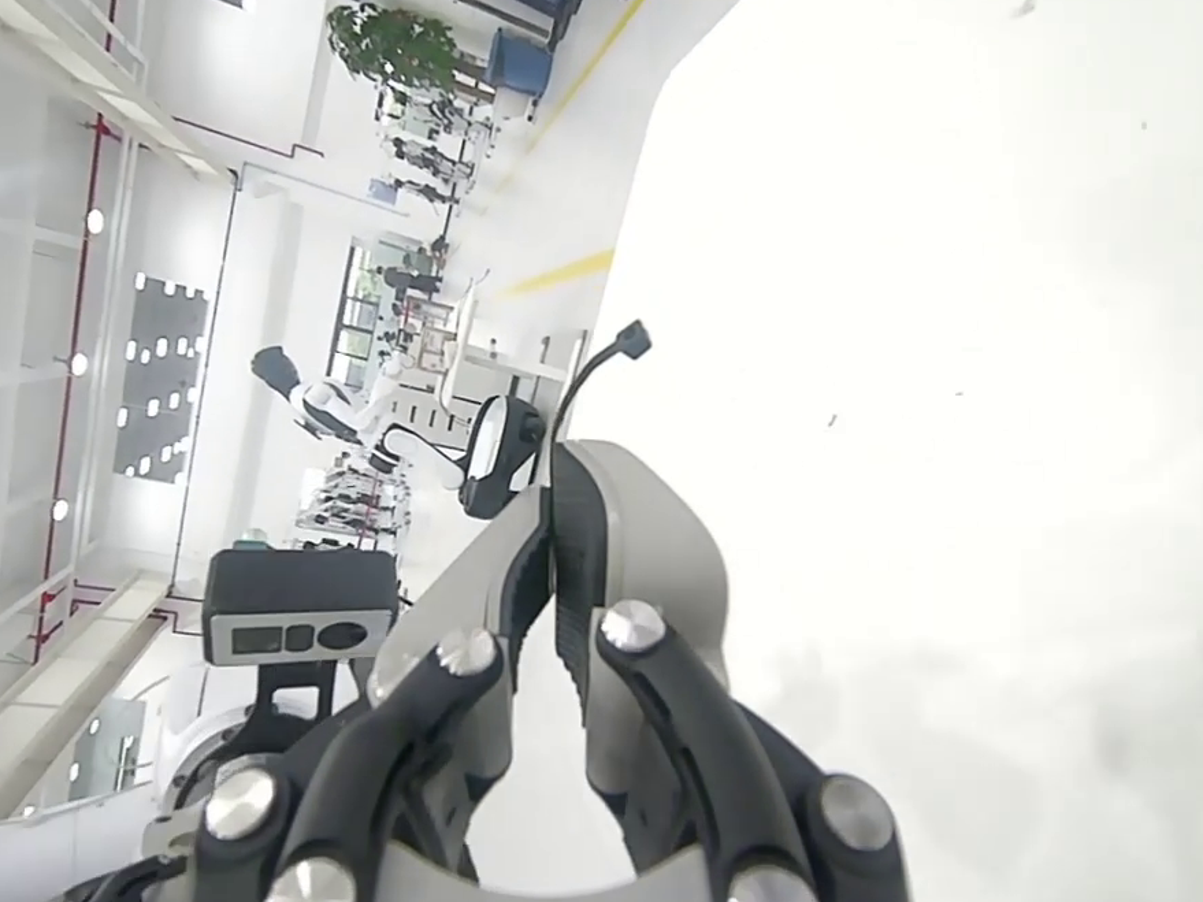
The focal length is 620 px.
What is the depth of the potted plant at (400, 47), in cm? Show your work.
Physical size ≈ 109.8 cm
Edge pixels: (328, 33), (471, 61)
Size in pixels = √((471 - 328)² + (61 - 33)²) = 146 px
Depth = focal length · physical size / size in pixels = 620 · 109.8 / 146 = 466.3 cm
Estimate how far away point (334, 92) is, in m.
6.137
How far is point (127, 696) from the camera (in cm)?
606.5
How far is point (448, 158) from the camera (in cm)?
593.0
